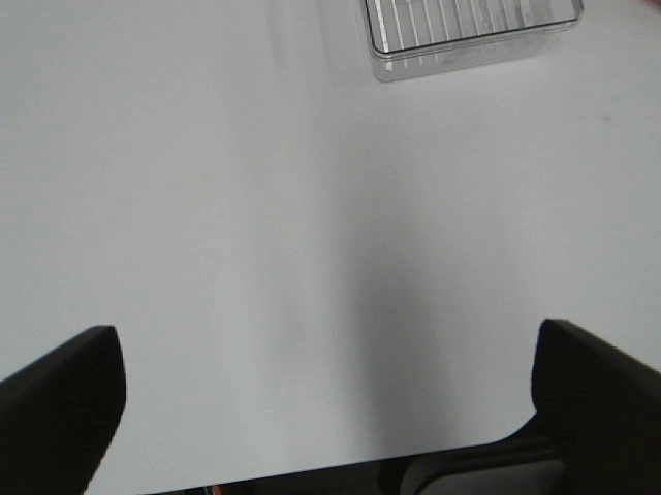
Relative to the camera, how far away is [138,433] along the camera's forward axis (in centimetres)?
32.5

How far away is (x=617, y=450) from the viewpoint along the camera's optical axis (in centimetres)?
9.2

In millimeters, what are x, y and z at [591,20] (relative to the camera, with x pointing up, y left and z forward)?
(146, -187, 366)

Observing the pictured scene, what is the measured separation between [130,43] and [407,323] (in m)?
0.280

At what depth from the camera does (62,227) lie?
35.2 centimetres

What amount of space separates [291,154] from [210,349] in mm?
142

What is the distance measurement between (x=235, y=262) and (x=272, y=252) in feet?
0.083

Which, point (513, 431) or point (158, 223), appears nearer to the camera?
point (513, 431)

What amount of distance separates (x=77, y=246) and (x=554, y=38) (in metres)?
0.362

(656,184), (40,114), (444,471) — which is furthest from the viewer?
(40,114)

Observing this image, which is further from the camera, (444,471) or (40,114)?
(40,114)

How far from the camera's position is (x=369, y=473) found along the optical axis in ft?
1.046

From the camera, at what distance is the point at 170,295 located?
0.341 metres

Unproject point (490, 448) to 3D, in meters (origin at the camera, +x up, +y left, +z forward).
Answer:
(-0.136, -0.099, 0.314)

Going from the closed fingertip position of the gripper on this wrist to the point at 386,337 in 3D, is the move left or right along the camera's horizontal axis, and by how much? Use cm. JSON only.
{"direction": "right", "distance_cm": 3.8}

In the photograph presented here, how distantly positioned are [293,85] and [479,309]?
7.91 inches

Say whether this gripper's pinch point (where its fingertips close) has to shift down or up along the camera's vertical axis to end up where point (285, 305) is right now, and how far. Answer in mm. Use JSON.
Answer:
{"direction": "down", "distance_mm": 22}

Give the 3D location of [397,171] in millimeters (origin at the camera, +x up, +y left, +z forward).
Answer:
(37, -47, 352)

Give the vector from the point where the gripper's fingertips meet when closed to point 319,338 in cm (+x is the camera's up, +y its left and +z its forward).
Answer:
(-4.2, 0.6, 21.1)

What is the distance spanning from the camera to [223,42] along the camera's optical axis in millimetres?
372

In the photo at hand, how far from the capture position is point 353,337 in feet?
1.086

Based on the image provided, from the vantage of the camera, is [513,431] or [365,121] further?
[365,121]

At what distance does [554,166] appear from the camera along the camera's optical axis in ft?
1.143

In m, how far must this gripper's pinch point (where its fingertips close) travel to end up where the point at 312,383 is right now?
0.218

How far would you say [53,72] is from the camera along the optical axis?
0.372 m

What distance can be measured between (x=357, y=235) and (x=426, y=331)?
3.02 inches

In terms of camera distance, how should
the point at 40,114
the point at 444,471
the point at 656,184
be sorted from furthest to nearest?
the point at 40,114
the point at 656,184
the point at 444,471
